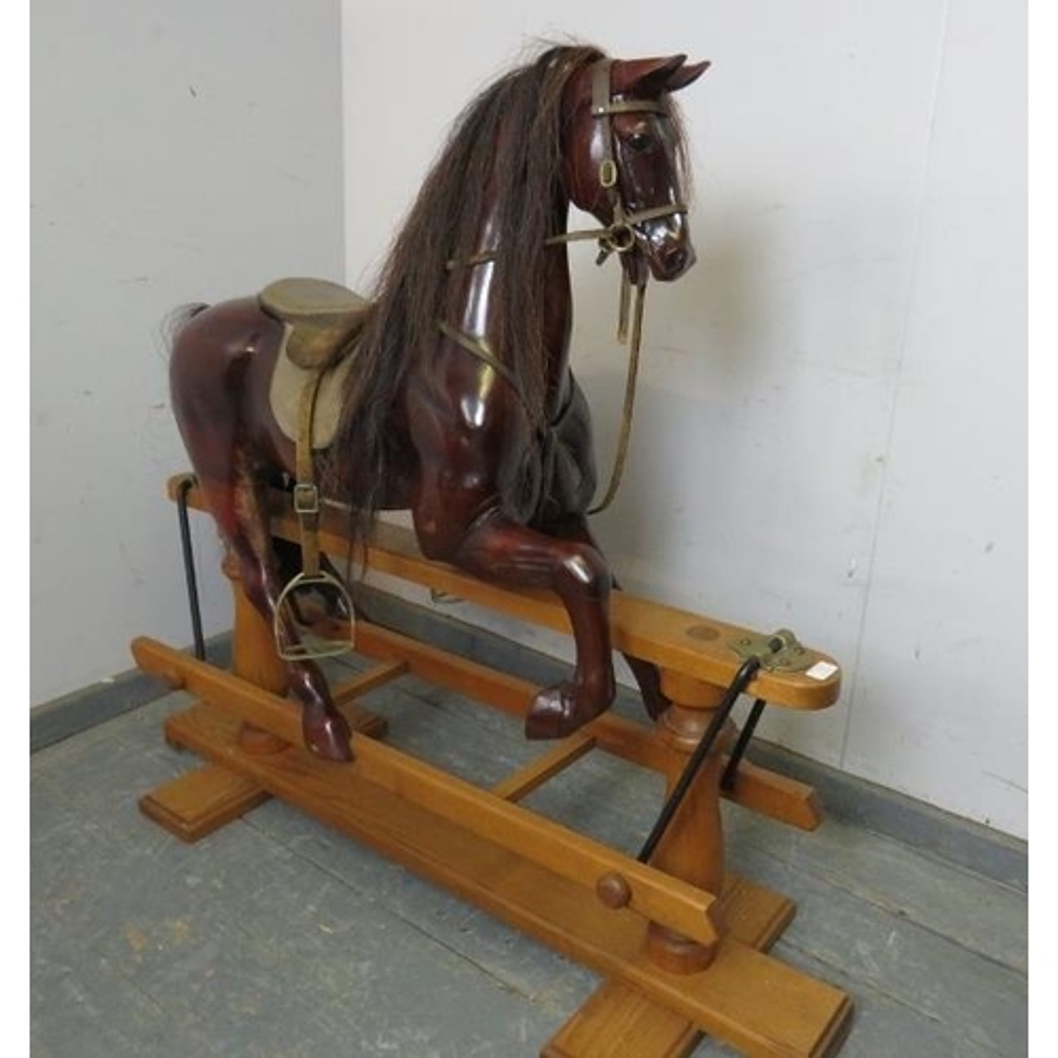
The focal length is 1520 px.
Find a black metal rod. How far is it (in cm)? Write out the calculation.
Location: (699, 758)
Edges: (640, 862), (754, 659)
Apparent size = √((754 - 640)² + (862 - 659)²) = 233 px
Physical size ≈ 27.1 cm
Depth = focal length × physical size / apparent size = 1520 × 27.1 / 233 = 176.8 cm
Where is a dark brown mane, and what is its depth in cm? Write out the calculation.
Location: (449, 233)
Edges: (348, 500), (563, 47)
Apparent size = √((563 - 348)² + (500 - 47)²) = 501 px
Physical size ≈ 60.0 cm
Depth = focal length × physical size / apparent size = 1520 × 60.0 / 501 = 182.0 cm
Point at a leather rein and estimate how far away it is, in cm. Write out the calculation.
Location: (608, 246)
Edges: (591, 513), (612, 60)
Apparent size = √((612 - 591)² + (513 - 60)²) = 453 px
Physical size ≈ 53.1 cm
Depth = focal length × physical size / apparent size = 1520 × 53.1 / 453 = 178.2 cm
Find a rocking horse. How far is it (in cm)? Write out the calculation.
Location: (464, 365)
Edges: (305, 739), (610, 60)
Apparent size = √((610 - 305)² + (739 - 60)²) = 744 px
Physical size ≈ 90.3 cm
Depth = focal length × physical size / apparent size = 1520 × 90.3 / 744 = 184.5 cm
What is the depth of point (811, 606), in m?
2.281
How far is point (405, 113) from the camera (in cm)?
260.1
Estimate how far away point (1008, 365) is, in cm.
200.8
